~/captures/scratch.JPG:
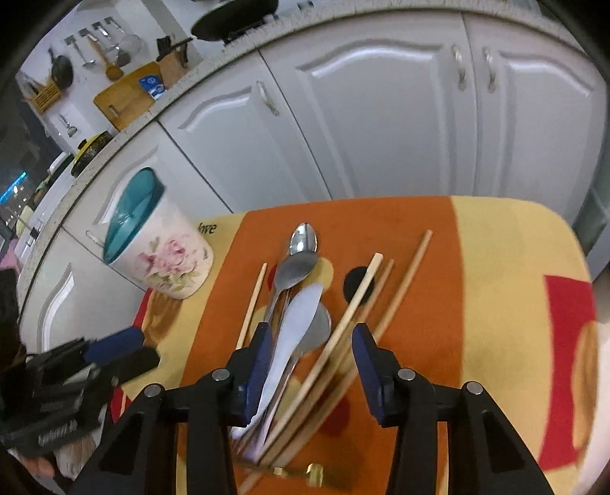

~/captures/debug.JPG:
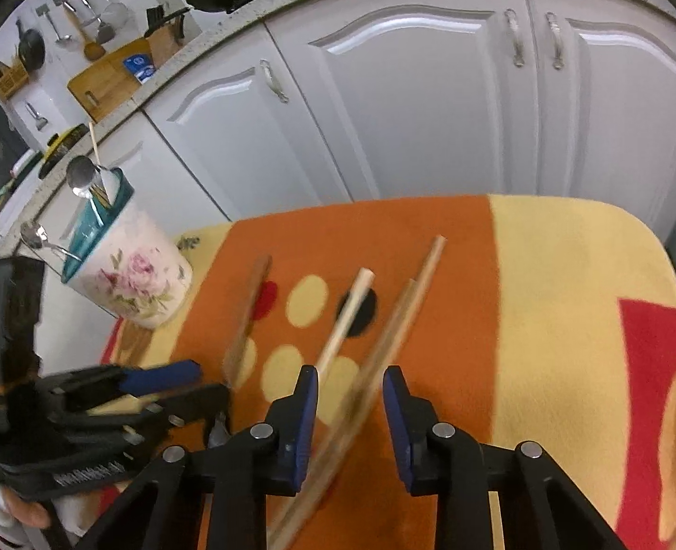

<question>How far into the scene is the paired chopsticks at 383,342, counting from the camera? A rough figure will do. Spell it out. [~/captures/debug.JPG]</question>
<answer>sixteen centimetres</answer>
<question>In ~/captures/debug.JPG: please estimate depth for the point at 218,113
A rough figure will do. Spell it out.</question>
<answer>fifty-eight centimetres</answer>
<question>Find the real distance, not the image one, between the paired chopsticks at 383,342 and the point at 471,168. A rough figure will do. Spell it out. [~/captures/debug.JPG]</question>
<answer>fifty-two centimetres</answer>
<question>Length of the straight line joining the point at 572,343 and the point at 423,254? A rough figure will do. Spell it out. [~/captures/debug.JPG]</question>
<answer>eleven centimetres</answer>
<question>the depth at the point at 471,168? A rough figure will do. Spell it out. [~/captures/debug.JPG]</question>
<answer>fifty-four centimetres</answer>
